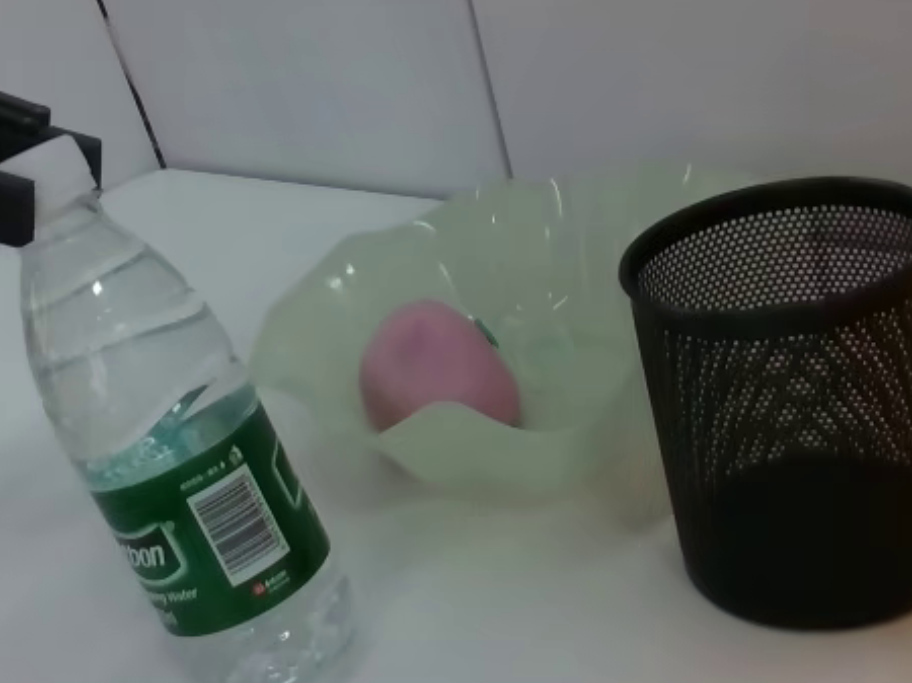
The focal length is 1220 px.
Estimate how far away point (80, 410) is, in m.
0.355
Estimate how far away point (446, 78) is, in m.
0.695
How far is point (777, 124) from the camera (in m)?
0.543
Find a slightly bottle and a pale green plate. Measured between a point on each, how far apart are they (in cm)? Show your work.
Slightly bottle: pixel (159, 416), depth ≈ 35.3 cm
Pale green plate: pixel (519, 254), depth ≈ 55.6 cm
Difference in the image plane ≈ 15.2 cm
Depth difference = 55.6 - 35.3 = 20.3 cm
Straight-line distance = sqrt(difference in the image plane^2 + depth difference^2) = sqrt(15.2^2 + 20.3^2) = 25.4 cm
